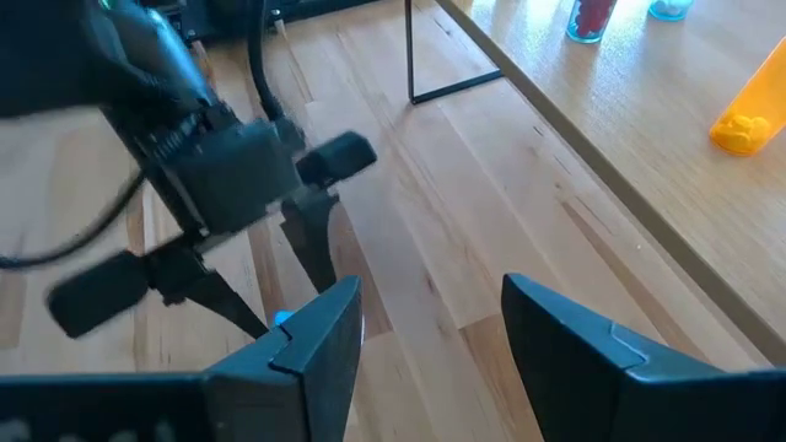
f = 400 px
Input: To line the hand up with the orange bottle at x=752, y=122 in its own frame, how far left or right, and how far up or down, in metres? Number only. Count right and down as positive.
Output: 0.149, -0.036
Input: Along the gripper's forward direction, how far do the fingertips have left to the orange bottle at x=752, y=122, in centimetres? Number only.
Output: 8.8
